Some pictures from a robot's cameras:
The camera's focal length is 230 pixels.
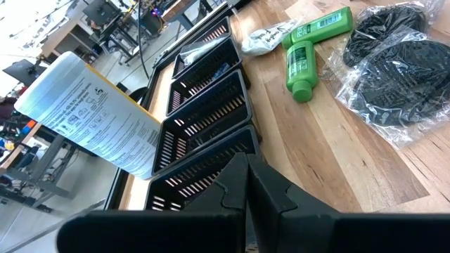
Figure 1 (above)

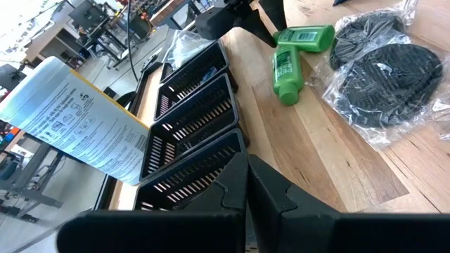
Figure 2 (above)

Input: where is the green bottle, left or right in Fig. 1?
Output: Right.
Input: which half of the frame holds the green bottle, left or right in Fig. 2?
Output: Right.
